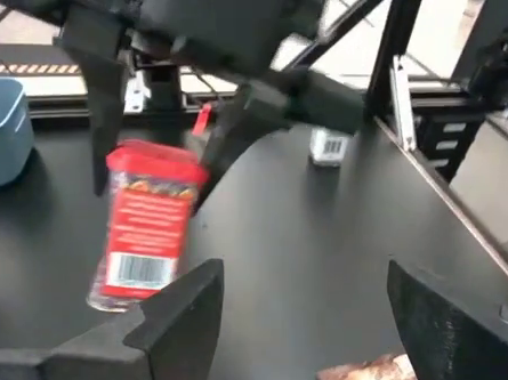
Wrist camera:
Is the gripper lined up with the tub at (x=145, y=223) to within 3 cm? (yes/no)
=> no
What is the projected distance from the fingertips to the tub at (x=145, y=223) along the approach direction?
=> 6.2 cm ahead.
